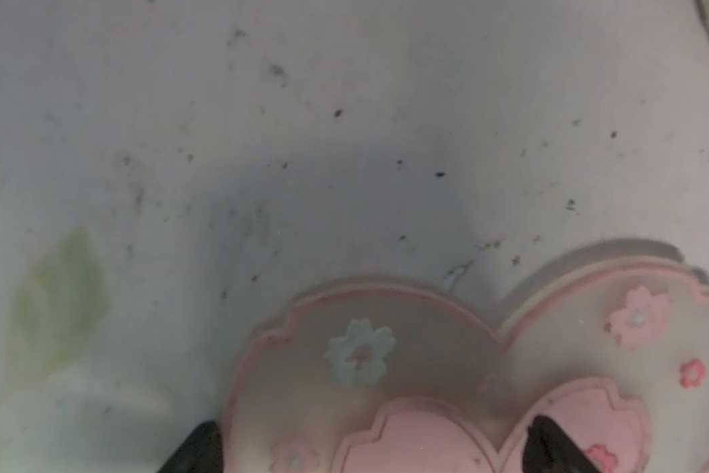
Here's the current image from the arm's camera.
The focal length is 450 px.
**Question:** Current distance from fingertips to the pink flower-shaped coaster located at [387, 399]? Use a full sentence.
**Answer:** Measured at the fingertips, my distance to the pink flower-shaped coaster is 0.3 inches.

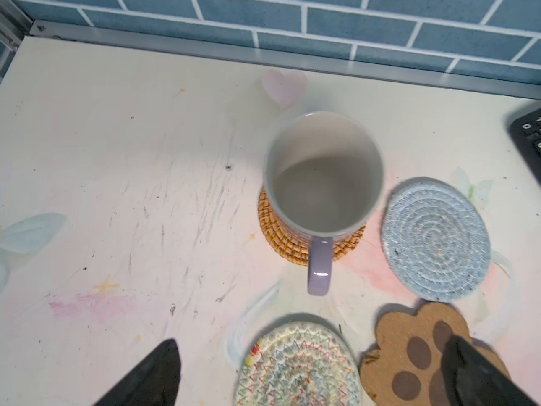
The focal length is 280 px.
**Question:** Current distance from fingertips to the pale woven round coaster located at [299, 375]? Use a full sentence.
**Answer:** Measured at the fingertips, my distance to the pale woven round coaster located at [299, 375] is 6.9 inches.

